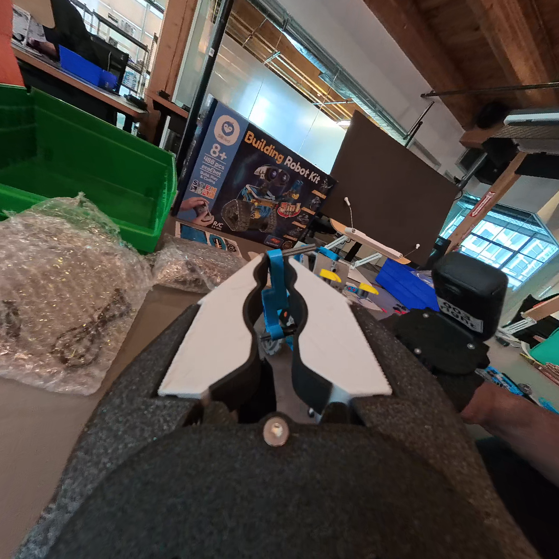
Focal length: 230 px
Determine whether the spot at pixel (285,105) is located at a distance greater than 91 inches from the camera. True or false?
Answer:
true
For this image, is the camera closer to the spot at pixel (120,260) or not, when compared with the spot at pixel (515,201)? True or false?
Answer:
true
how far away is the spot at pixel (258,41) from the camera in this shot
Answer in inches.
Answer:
Approximately 136.8 inches.
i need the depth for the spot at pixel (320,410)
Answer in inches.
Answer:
Depth: 2.9 inches.
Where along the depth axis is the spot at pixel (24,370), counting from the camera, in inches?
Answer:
Close to 5.4 inches.
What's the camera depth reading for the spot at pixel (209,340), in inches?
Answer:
The camera is 3.1 inches from the spot at pixel (209,340).
